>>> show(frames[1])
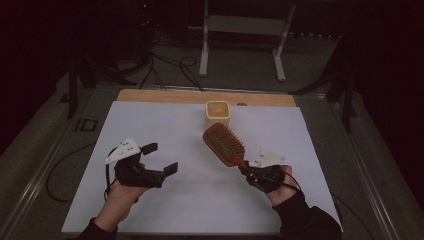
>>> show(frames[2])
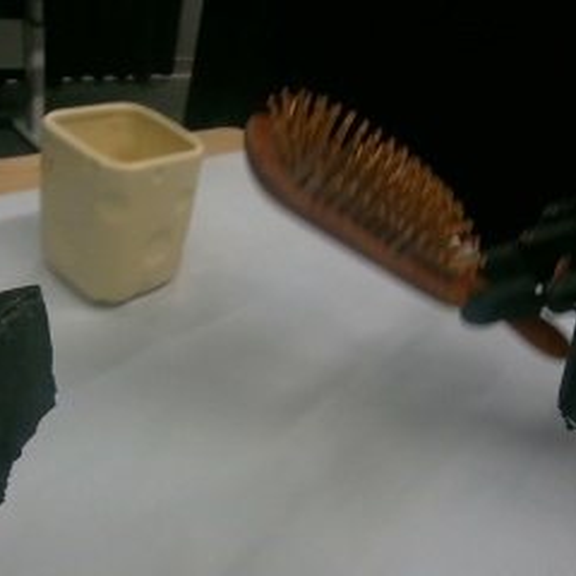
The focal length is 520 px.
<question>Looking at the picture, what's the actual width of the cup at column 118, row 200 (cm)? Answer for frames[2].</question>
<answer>9.9 cm</answer>
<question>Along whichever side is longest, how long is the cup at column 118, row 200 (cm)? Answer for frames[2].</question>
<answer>13.8 cm</answer>
